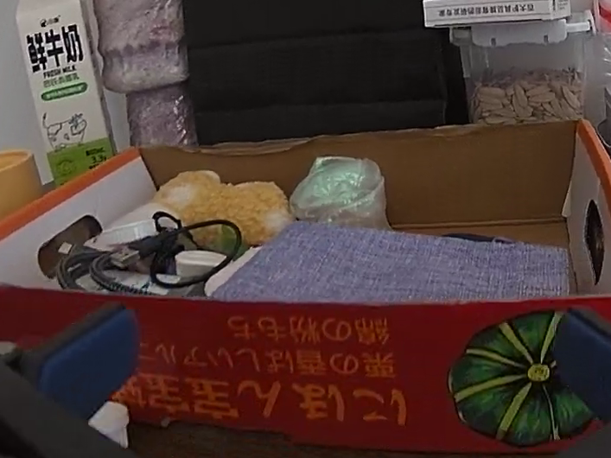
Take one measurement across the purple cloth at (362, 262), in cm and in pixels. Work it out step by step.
Real size ≈ 14.4 cm
Edges: (248, 261), (568, 266)
Size in pixels = √((568 − 248)² + (266 − 261)²) = 320 px
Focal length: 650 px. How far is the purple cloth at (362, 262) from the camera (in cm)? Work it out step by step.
Depth = focal length × real size / size in pixels = 650 × 14.4 / 320 = 29.2 cm
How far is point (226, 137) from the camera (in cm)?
63.6
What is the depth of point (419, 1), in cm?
52.8
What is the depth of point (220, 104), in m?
0.630
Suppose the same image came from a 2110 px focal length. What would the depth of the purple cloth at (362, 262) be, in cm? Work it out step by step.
Depth = focal length × real size / size in pixels = 2110 × 14.4 / 320 = 95.0 cm
